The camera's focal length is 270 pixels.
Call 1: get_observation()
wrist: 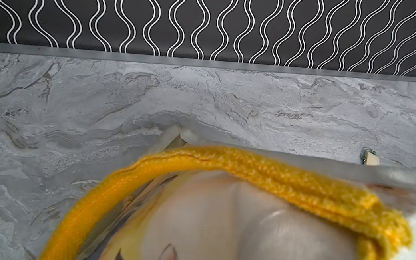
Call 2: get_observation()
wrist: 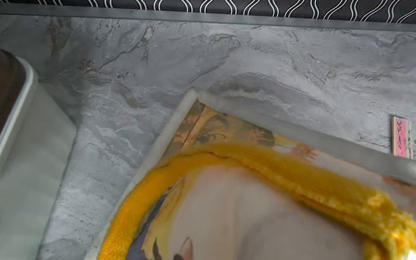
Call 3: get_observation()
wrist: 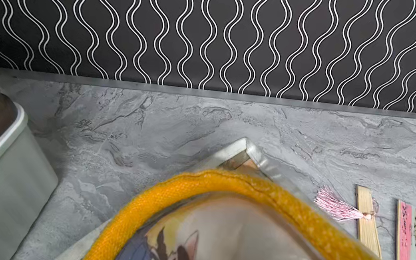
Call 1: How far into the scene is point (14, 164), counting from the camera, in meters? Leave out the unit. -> 0.357
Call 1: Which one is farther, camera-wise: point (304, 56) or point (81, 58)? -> point (304, 56)
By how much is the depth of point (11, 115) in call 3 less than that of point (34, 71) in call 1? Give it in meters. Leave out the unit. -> 0.139
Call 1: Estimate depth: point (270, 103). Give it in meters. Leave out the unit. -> 0.474
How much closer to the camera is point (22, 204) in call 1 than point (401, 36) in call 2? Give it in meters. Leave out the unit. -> 0.145
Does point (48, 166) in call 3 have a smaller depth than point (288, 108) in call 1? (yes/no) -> yes
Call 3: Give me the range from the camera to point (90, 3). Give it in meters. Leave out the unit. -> 0.455
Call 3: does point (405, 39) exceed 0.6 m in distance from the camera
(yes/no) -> no
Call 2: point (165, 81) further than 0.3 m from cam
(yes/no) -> yes
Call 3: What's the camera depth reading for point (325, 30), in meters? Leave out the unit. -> 0.440
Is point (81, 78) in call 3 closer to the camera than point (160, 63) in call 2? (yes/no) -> no
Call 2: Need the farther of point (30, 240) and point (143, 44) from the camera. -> point (143, 44)
